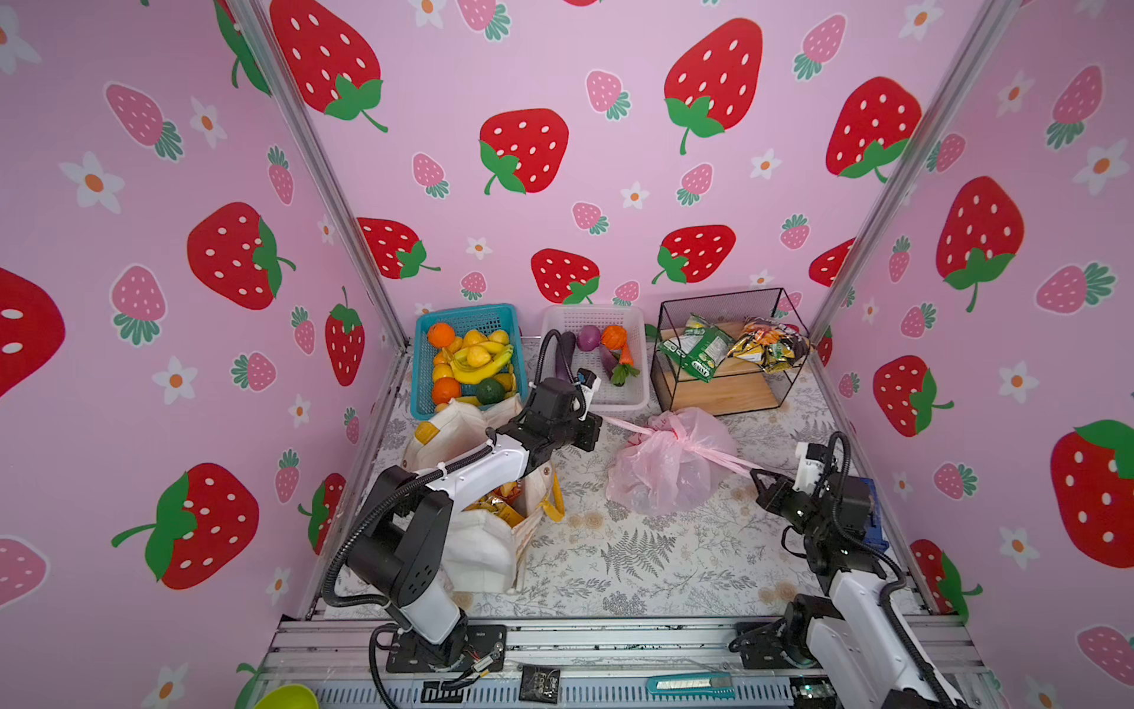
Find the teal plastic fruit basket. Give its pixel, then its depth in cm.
(508, 319), 117.7 cm
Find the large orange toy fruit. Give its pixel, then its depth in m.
(446, 387), 1.062 m
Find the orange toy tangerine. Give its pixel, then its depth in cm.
(441, 335), 114.2 cm
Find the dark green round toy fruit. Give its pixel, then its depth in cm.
(488, 391), 101.8 cm
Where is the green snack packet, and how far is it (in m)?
(700, 348), 0.939 m
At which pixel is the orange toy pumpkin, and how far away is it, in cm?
(614, 336), 116.3 cm
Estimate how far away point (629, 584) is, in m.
0.827
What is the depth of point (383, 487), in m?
0.484
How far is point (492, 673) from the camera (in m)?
0.725
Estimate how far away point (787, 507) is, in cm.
74.5
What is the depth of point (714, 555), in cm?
85.8
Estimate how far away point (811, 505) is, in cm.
72.3
